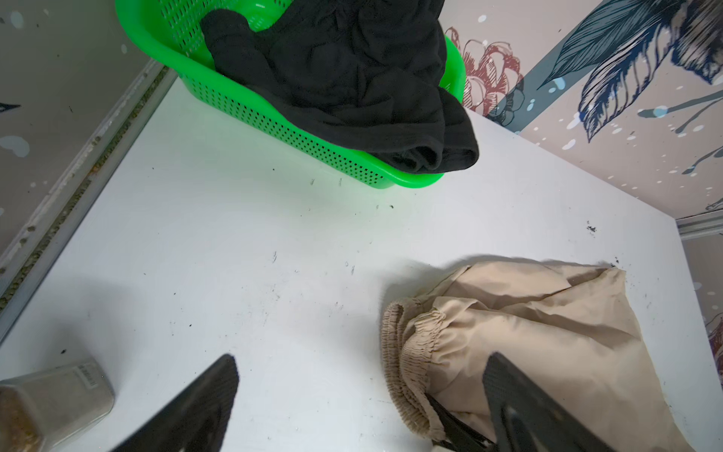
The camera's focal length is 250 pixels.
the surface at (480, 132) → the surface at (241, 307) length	497 millimeters.
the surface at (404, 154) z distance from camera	268 millimeters.
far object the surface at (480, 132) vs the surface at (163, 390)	The surface at (480, 132).
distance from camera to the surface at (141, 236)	266 millimeters.
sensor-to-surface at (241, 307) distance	278 millimeters.
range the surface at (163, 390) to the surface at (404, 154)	316 millimeters.
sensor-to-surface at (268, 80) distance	310 millimeters.
